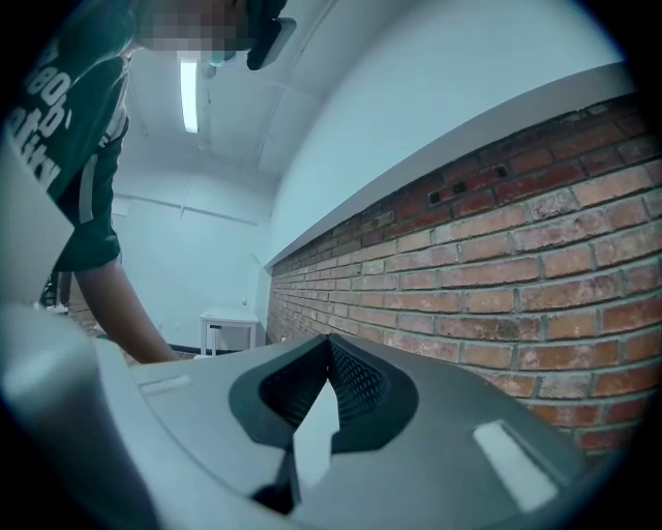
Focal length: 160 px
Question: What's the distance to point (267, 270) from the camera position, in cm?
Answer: 235.5 cm

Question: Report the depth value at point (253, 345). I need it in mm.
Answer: 1443 mm

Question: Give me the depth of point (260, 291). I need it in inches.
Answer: 88.3 in

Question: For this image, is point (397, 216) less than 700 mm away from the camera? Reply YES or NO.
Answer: YES

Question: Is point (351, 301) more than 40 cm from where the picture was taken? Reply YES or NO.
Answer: YES

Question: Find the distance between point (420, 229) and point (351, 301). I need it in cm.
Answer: 39.0 cm

